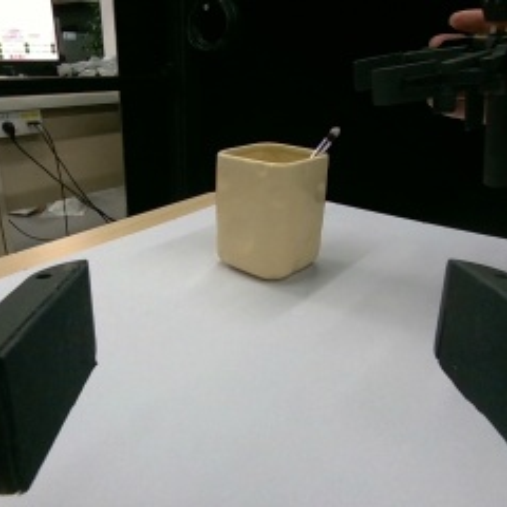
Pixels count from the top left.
How wide is the cream square cup located at x=269, y=176, so I know how far to open the claw? Answer: 0.095 metres
What's the camera depth reading for the cream square cup located at x=269, y=176? Answer: 0.379 metres
